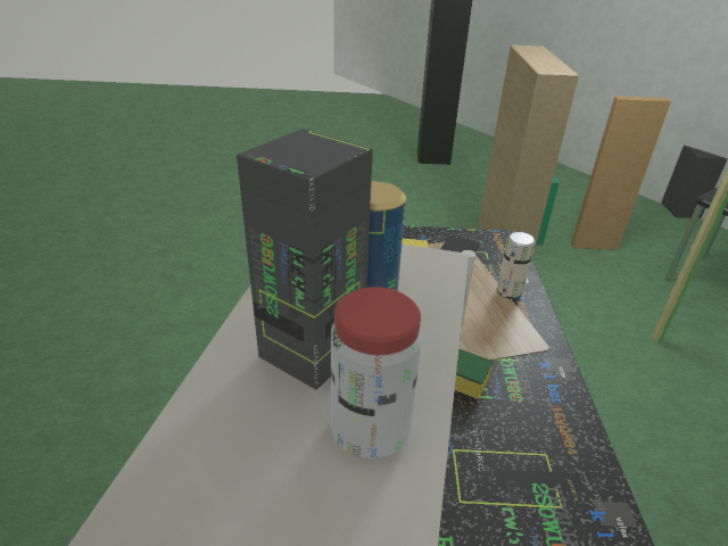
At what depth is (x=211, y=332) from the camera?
2.22 metres

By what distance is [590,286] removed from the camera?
8.547 ft

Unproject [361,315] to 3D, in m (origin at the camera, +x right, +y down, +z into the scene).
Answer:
(-0.002, 0.028, 0.343)

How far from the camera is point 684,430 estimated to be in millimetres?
1875

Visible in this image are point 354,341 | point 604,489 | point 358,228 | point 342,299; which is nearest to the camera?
point 354,341

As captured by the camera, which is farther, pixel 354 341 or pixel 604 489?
pixel 604 489

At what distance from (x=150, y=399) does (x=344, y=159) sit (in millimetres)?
1807

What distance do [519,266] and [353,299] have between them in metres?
0.75

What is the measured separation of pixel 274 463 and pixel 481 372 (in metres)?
0.53

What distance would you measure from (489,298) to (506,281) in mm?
51

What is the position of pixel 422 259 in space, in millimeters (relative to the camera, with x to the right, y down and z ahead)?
(70, -16, 624)

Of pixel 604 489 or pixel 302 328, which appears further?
pixel 604 489

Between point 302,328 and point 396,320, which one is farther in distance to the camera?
point 302,328

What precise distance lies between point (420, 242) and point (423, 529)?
0.88 meters

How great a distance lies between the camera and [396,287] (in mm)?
509

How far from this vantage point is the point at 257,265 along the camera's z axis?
0.41m

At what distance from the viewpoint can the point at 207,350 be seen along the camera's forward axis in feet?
1.58

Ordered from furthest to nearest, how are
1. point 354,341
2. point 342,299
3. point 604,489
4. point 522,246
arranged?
point 522,246 → point 604,489 → point 342,299 → point 354,341

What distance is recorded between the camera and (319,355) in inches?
16.87

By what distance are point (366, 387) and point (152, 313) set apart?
7.172 ft

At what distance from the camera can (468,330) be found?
1.00 m

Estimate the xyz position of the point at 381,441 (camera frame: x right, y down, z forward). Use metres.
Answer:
(0.013, 0.122, 0.377)

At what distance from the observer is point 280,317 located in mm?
429
